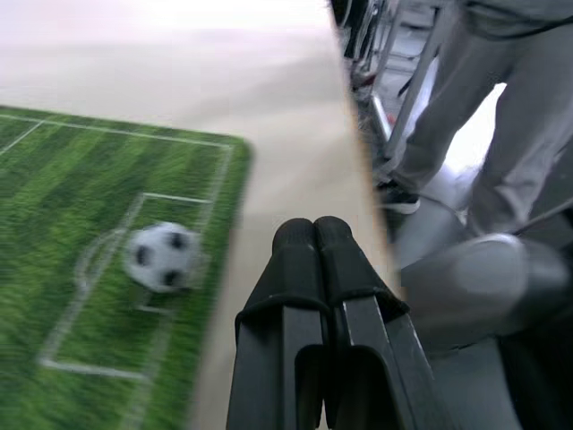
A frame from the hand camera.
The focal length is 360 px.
estimated depth of pixel (86, 398): 0.10 m
farther from lens, pixel (327, 278) or pixel (160, 285): Pixel (160, 285)
distance camera to pixel (40, 289): 0.12 m
pixel (136, 347) distance to camera: 0.11 m
pixel (29, 374) distance to camera: 0.10 m
